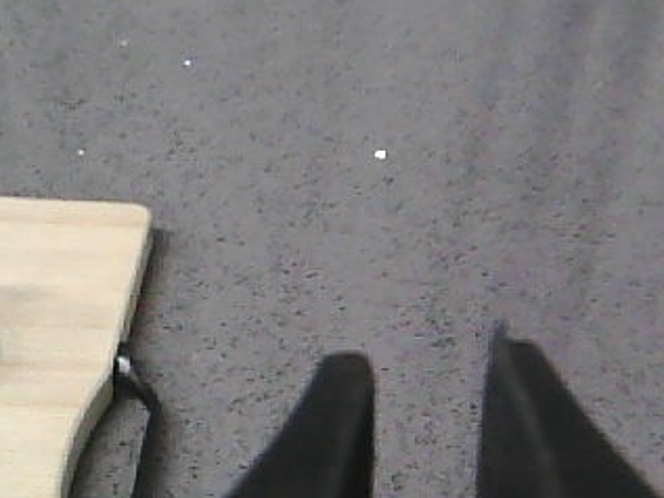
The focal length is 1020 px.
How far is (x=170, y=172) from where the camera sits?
52.7cm

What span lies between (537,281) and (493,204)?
60 millimetres

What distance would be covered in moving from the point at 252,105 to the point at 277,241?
0.117 meters

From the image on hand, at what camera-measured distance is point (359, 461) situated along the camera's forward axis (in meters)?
0.107

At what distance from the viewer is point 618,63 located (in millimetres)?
638

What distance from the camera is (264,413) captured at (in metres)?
0.415

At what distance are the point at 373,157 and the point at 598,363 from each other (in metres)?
0.171

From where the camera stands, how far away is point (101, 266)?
1.461 feet

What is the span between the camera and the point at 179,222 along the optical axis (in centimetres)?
49.8

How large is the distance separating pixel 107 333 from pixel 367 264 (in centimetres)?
12.5

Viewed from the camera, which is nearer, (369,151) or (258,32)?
(369,151)

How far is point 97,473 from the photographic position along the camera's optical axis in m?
0.390

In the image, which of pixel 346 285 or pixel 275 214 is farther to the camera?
pixel 275 214

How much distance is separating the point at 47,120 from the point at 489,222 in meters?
0.238

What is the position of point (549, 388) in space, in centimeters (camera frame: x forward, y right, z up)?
(10.3, 2.2, -1.4)

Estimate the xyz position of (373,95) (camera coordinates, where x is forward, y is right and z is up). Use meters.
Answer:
(0.594, 0.024, 0.090)

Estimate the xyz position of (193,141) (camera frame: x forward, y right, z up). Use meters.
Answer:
(0.549, -0.073, 0.057)

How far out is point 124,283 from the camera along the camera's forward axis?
43.8 centimetres

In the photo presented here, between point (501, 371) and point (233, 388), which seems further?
point (233, 388)

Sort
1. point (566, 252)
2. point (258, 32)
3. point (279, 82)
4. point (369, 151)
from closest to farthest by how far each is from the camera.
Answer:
point (566, 252), point (369, 151), point (279, 82), point (258, 32)

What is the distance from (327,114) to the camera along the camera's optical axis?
57.6cm

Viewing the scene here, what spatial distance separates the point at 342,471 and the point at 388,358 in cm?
34.2

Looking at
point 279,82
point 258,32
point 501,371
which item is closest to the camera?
point 501,371
